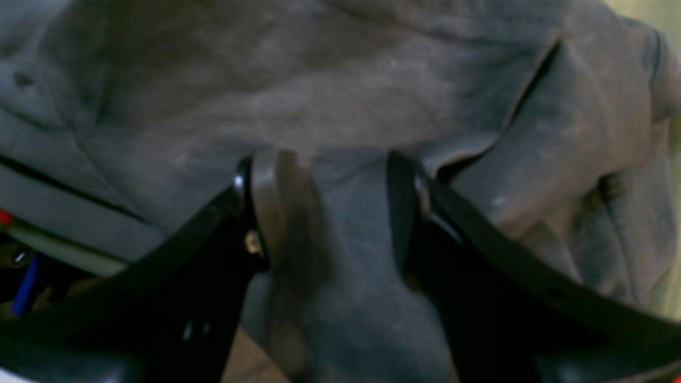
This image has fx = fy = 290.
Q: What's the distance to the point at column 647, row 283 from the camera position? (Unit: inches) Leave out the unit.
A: 4.6
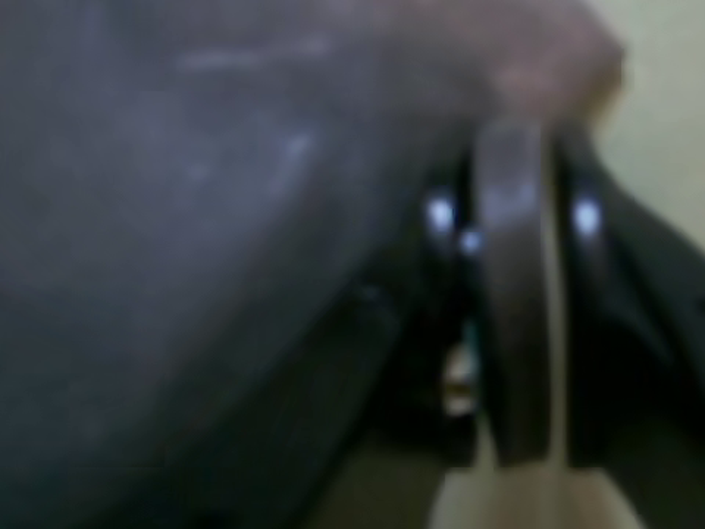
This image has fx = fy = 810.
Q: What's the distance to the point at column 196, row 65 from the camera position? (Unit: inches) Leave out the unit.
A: 5.8
